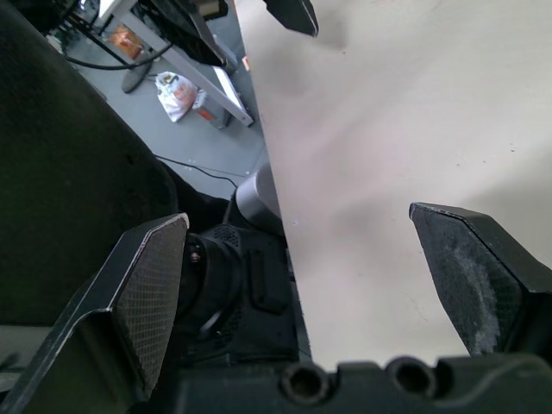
What is the distance between the camera and the spot at (434, 206) (mm)? No need to be exact. About 94 mm.
Could you work out the distance between the spot at (473, 349) and the spot at (448, 211) (mm)? No need to be exact. Roughly 32 mm in a straight line.
How far back from the lens is the spot at (281, 49) (mm)? No need to be exact. The camera is 287 mm from the spot at (281, 49).
Guess how far the spot at (448, 211) is from the lens. I need it in mm. No need to be exact. It's roughly 84 mm from the lens.
In this image, which is closer: the spot at (344, 297) or the spot at (116, 306)? The spot at (116, 306) is in front.
Pick the farther one: the spot at (496, 164) or the spot at (473, 349). The spot at (496, 164), it's more distant.
